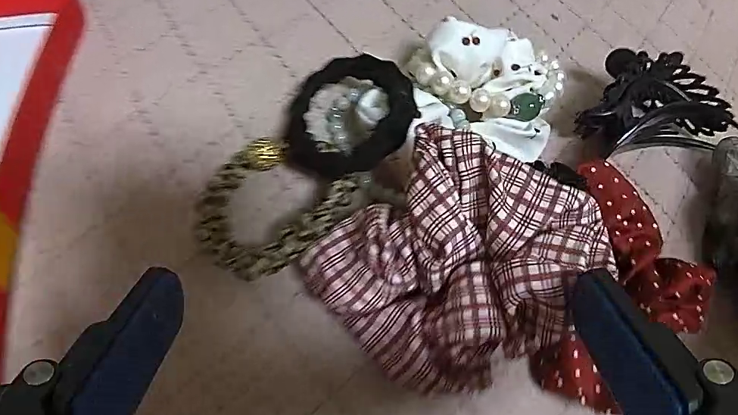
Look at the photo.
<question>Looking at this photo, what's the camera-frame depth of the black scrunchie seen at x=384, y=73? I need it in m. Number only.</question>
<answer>0.183</answer>
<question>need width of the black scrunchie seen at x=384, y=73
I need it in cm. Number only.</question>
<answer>5.0</answer>
